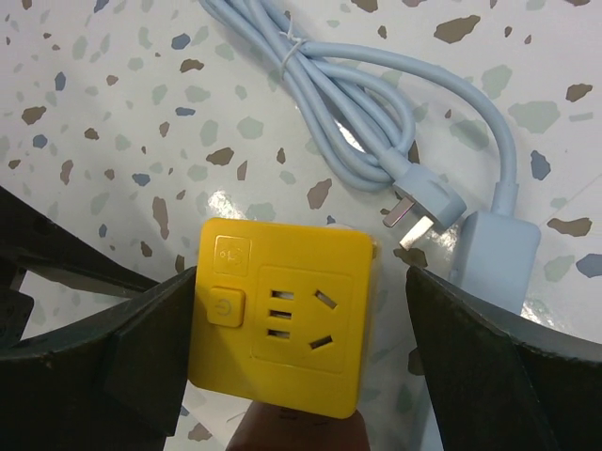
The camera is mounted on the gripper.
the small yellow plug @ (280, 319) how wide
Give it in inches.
2.2 in.
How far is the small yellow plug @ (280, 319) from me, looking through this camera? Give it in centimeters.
11.3 cm.
